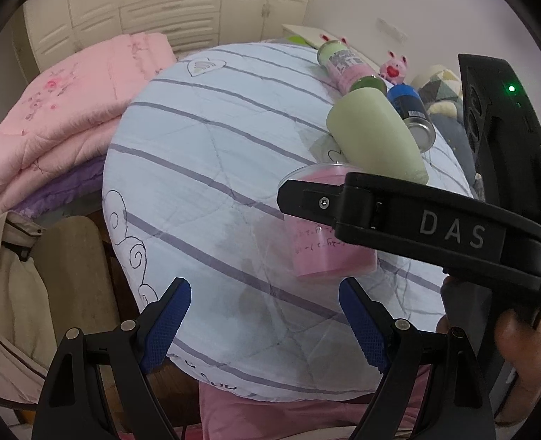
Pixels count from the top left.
Which of the spot at pixel column 352, row 154 or the spot at pixel column 385, row 290 is the shorter distance from the camera? Reply in plain English. -> It looks like the spot at pixel column 385, row 290 is nearer.
Estimate, in the real 3D scene, the distance from the spot at pixel column 385, row 290 to the spot at pixel column 352, row 154. Report lengths in centimetres. Reply in plain English. -> roughly 13 cm
the spot at pixel column 169, row 196 or the spot at pixel column 431, row 169 nearer to camera
Reply in plain English. -> The closer one is the spot at pixel column 169, row 196.
Let me know how far beyond the spot at pixel column 190, row 190 the spot at pixel column 326, row 70 sits along the viewing direction. Report lengths in centimetres. Reply in plain English. -> by 14 cm
From the camera, how far is the spot at pixel column 263, row 216? Report lengths in centimetres. Reply in plain English. -> That's 17 cm.
